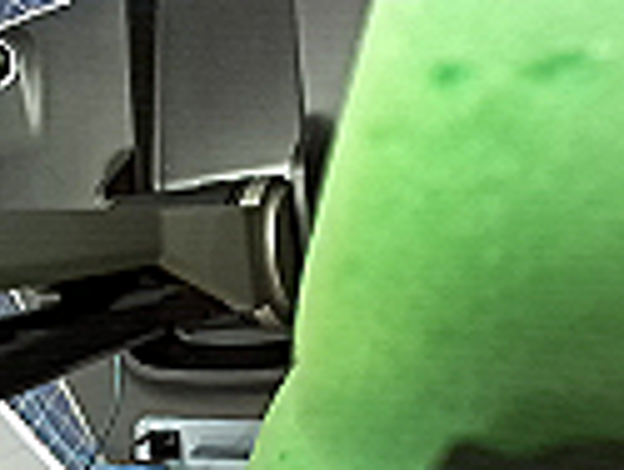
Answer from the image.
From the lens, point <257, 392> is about 41.3 cm away.
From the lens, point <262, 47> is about 45.7 cm away.
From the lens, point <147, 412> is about 45.0 cm away.
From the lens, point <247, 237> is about 29.8 cm away.
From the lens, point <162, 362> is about 42.5 cm away.
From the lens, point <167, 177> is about 47.6 cm away.
